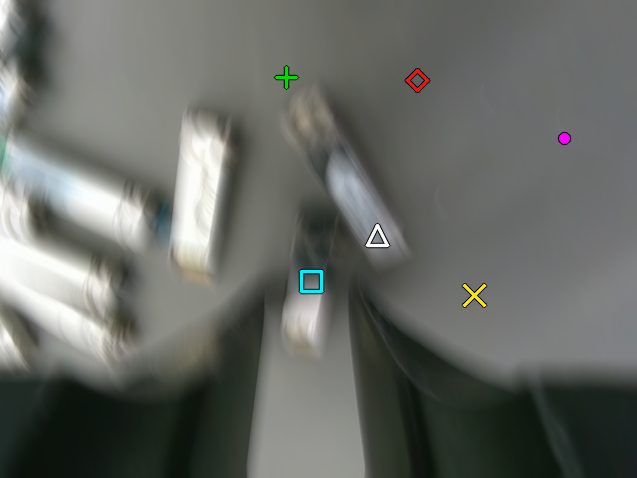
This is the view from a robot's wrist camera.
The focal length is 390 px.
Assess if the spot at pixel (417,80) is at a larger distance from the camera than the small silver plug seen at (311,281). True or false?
false
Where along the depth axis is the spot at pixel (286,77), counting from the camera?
around 11.3 cm
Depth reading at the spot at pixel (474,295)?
around 14.9 cm
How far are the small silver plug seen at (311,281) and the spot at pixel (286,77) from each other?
around 6.8 cm
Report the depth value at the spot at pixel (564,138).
around 12.2 cm
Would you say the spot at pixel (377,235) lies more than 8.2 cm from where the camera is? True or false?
true
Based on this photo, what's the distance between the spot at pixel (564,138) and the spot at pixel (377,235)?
around 6.6 cm
